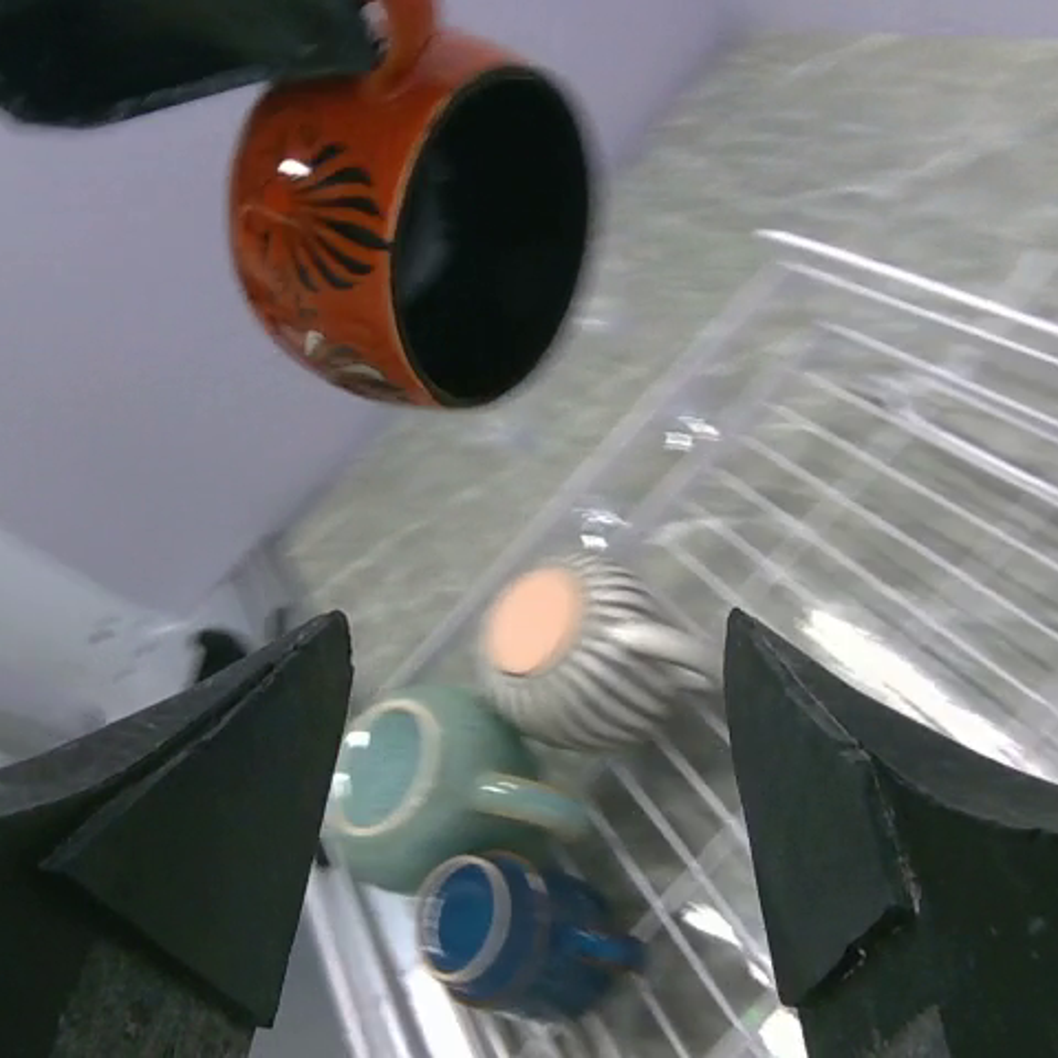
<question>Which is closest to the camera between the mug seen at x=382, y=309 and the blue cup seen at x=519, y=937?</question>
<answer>When the mug seen at x=382, y=309 and the blue cup seen at x=519, y=937 are compared by distance to the camera, the closer is the mug.</answer>
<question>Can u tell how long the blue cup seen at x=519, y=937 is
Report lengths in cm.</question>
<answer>The actual length of the blue cup seen at x=519, y=937 is close to 9.9 cm.</answer>
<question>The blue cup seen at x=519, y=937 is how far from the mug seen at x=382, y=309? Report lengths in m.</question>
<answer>Measured in 3D, the distance from the mug seen at x=382, y=309 to the blue cup seen at x=519, y=937 is 0.283 m.</answer>
